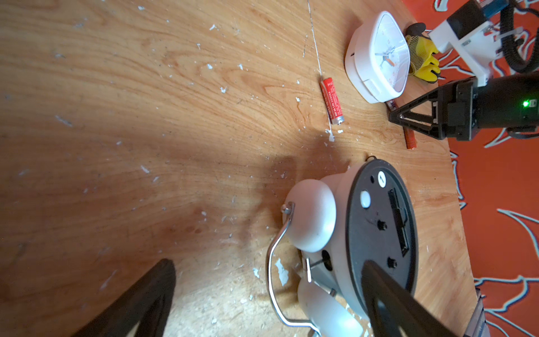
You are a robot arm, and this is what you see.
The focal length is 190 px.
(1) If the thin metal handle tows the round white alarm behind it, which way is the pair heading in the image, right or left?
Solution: left
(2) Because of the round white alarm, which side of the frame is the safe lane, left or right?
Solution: left
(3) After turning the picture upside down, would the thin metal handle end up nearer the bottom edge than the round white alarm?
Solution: no
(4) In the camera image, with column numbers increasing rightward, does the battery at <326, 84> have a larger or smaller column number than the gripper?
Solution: larger
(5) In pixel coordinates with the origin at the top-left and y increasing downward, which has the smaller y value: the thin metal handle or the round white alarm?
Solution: the round white alarm
